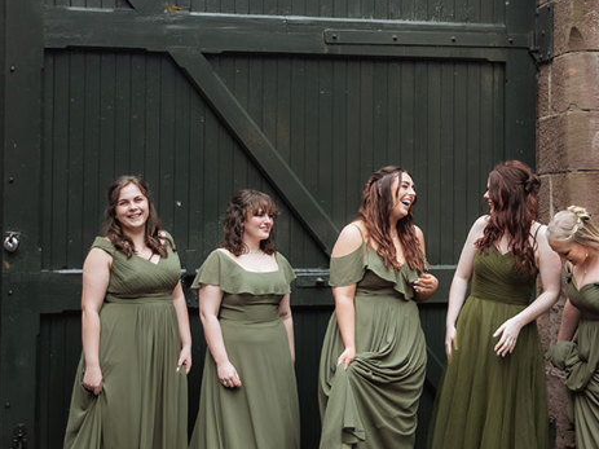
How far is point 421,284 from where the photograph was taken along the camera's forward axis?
5.49 m

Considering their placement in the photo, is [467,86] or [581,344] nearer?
[581,344]

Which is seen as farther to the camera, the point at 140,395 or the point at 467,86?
the point at 467,86

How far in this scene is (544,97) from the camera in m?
6.34

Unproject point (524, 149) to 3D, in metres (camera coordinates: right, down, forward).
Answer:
(1.35, -0.45, 6.40)

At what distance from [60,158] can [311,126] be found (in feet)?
4.71

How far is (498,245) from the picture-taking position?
536cm

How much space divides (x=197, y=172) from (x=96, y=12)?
1033mm

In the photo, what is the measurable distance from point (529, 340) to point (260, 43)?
225 centimetres

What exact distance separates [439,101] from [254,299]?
5.90 ft

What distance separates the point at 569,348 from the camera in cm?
538

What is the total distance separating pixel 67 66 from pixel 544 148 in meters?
2.79

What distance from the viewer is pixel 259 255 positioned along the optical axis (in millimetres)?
5538

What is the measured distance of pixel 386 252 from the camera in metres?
5.43

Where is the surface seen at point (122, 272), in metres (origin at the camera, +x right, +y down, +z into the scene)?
(-0.88, 0.24, 5.29)

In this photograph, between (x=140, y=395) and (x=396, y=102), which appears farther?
(x=396, y=102)

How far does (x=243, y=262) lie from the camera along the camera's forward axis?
548 cm

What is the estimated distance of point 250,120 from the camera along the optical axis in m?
6.07

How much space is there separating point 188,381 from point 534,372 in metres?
1.92

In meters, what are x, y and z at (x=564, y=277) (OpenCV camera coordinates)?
(1.51, 0.30, 6.06)

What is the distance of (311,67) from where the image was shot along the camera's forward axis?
6.21 m
